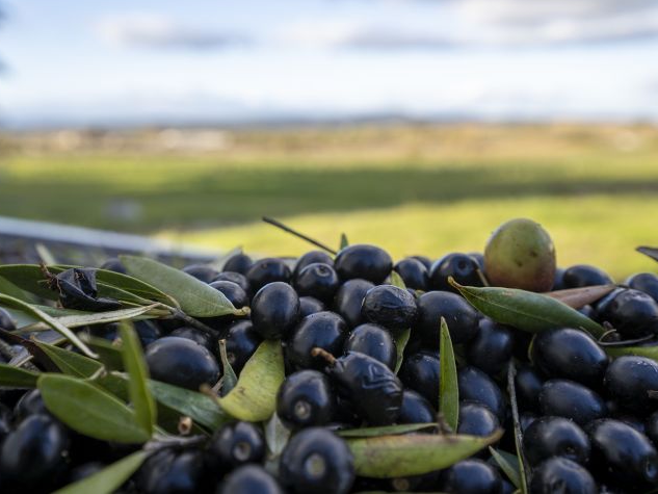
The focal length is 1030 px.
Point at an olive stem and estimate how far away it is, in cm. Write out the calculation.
Position in the image: (298, 234)
Endpoints: (262, 217), (336, 253)
Apparent size = √((336 − 262)² + (253 − 217)²) = 82 px
Actual size ≈ 2.7 cm
Distance from the camera = focal length × actual size / apparent size = 1030 × 2.7 / 82 = 33.9 cm
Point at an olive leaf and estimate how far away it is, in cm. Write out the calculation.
Position in the image: (526, 310)
Endpoints: (447, 279), (603, 329)
Apparent size = √((603 − 447)² + (329 − 279)²) = 164 px
Actual size ≈ 4.6 cm
Distance from the camera = focal length × actual size / apparent size = 1030 × 4.6 / 164 = 28.9 cm
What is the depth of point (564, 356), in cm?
27.6
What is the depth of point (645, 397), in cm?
26.8
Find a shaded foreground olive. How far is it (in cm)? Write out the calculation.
Position in the image: (182, 363)
Endpoints: (146, 353), (219, 373)
Apparent size = √((219 − 146)² + (373 − 353)²) = 76 px
Actual size ≈ 1.9 cm
Distance from the camera = focal length × actual size / apparent size = 1030 × 1.9 / 76 = 25.8 cm
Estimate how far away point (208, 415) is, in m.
0.25
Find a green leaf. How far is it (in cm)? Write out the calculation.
Position in the image: (413, 453)
Endpoints: (354, 460), (500, 437)
Apparent size = √((500 − 354)² + (460 − 437)²) = 148 px
Actual size ≈ 3.4 cm
Distance from the camera = focal length × actual size / apparent size = 1030 × 3.4 / 148 = 23.7 cm
